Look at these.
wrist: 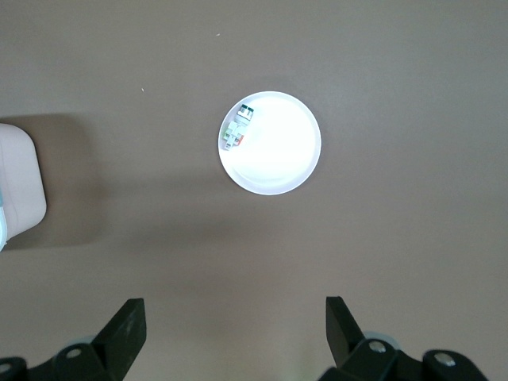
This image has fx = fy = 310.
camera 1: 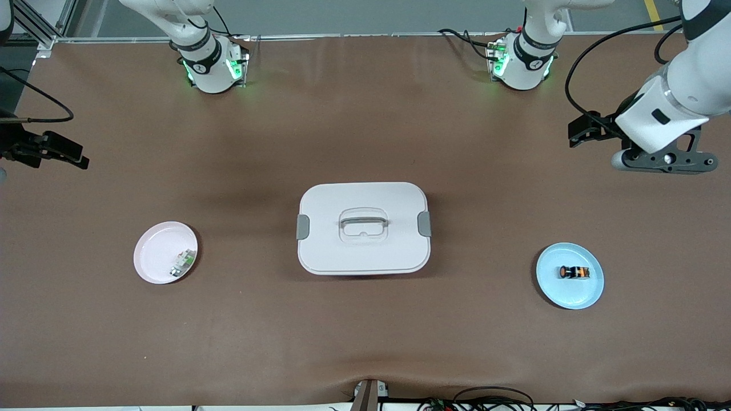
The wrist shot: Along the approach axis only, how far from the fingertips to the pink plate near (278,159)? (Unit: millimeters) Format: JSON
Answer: {"estimate_mm": 417}
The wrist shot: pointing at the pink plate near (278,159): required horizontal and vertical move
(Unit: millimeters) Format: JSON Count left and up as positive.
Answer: {"left_mm": -56, "up_mm": 72}
